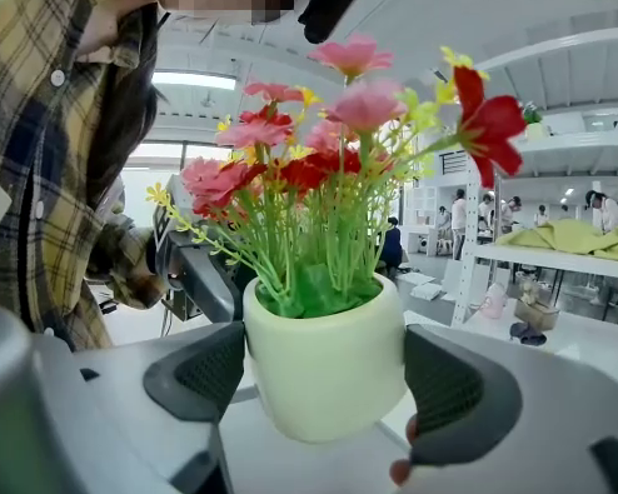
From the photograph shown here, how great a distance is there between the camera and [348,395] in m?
0.066

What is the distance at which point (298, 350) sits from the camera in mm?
67

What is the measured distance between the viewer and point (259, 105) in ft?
9.388

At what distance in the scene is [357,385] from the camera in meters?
0.067

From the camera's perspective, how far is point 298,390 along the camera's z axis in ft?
0.226

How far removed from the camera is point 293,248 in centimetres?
11.7

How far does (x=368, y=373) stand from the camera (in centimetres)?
6.8

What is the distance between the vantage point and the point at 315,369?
0.066 m

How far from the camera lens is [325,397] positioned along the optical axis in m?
0.066
